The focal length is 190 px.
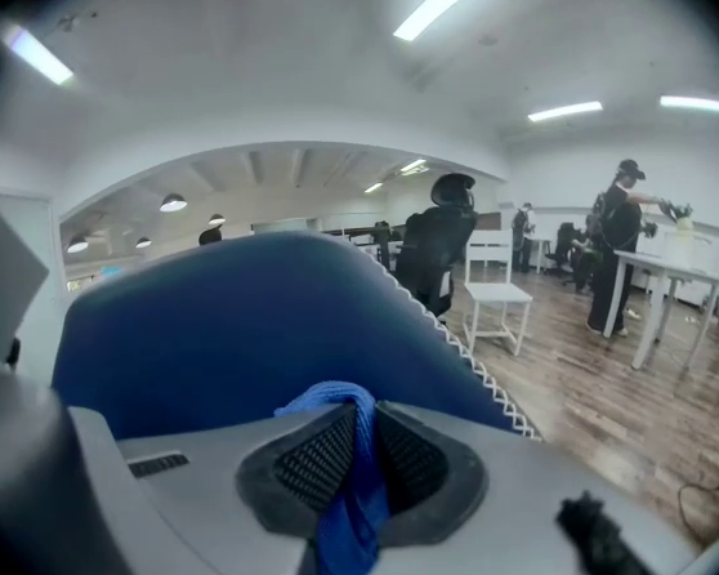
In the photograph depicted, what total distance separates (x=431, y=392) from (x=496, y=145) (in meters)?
5.610

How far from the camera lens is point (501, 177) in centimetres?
356.4

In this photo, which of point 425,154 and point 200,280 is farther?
point 425,154

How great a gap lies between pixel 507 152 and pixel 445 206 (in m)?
4.980

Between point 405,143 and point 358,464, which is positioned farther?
point 405,143

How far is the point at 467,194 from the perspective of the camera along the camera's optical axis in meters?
0.897

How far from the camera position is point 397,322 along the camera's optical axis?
0.105m

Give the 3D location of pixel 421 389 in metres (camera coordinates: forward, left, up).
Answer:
(0.098, -0.035, -0.058)

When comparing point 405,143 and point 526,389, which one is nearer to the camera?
point 526,389

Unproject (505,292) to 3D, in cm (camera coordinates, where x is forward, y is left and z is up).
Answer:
(113.7, -100.6, -1.3)

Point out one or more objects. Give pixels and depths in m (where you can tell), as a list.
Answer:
- chair (210, 335): 0.092 m
- cloth (347, 490)

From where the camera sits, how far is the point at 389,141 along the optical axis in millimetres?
2509

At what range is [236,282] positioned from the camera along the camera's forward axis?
0.328 ft

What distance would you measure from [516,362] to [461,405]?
1421 mm

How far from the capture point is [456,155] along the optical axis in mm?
3009

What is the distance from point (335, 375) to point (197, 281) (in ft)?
0.319

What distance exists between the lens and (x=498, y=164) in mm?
3457

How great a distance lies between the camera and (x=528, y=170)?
311.1 centimetres
